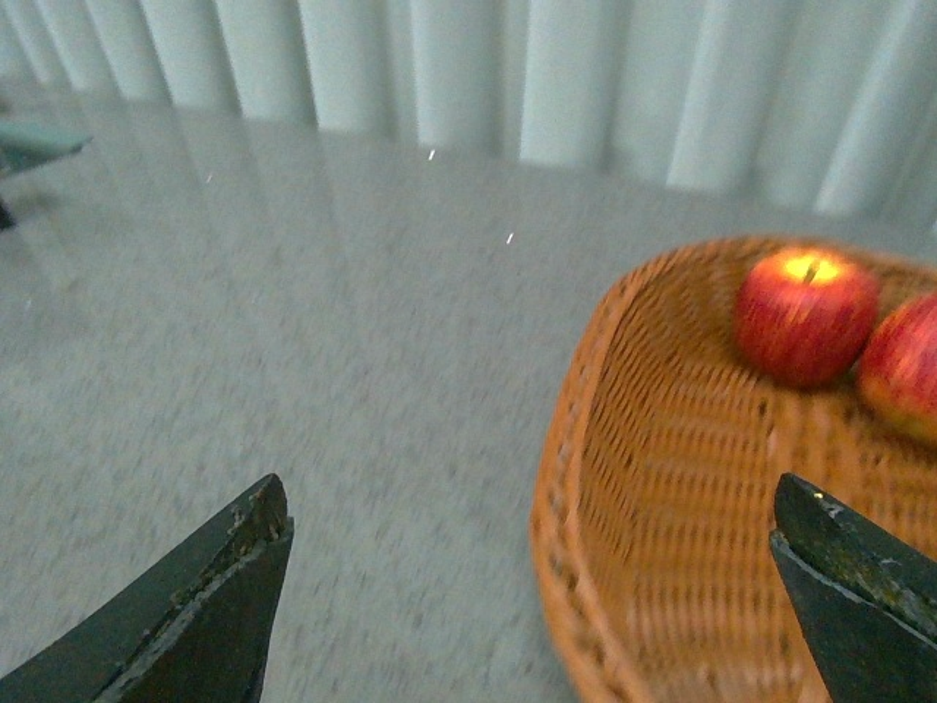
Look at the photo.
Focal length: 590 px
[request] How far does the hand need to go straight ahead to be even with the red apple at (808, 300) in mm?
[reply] 190
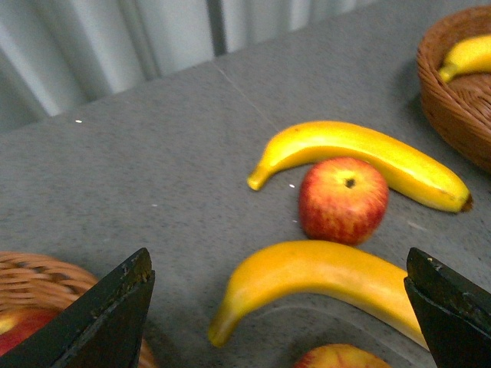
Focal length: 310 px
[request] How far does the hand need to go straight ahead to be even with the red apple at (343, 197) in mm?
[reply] 109
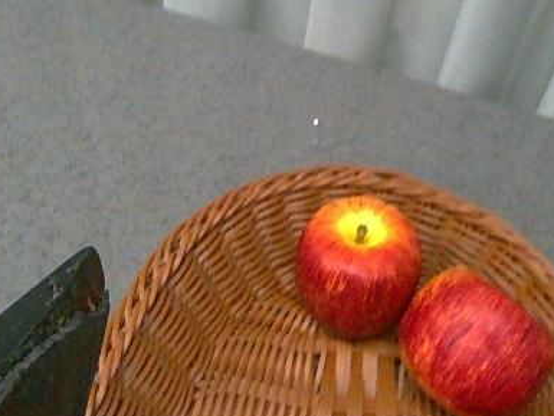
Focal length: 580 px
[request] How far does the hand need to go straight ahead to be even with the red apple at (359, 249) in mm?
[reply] 150
